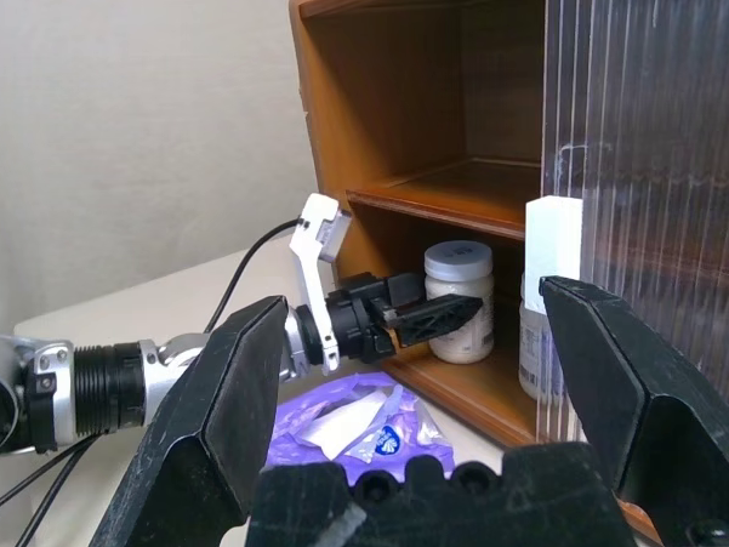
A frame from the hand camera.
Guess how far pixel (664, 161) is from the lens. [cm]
Approx. 20.1 centimetres.

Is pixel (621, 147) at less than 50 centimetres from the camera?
Yes.

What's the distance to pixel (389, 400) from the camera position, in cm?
Approx. 29.2 centimetres.

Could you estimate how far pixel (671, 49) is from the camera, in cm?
Approx. 18.3 centimetres.

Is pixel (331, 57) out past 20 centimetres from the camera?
Yes.

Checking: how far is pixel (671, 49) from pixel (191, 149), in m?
Approx. 0.812 metres.

